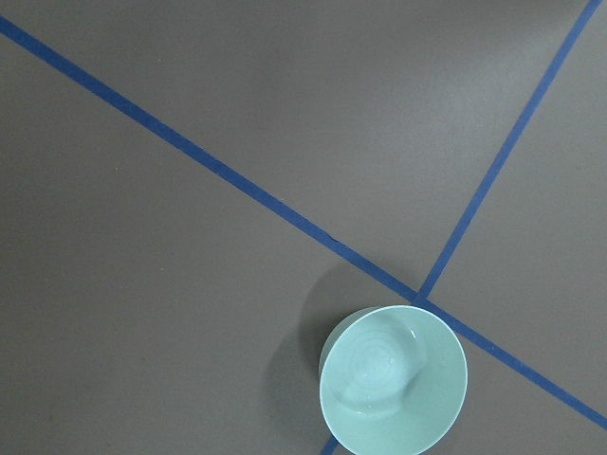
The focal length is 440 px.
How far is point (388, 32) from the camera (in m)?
0.36
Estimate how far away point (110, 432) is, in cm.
33.6
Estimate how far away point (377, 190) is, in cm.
36.9
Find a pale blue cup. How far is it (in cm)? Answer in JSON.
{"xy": [395, 370], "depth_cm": 37.9}
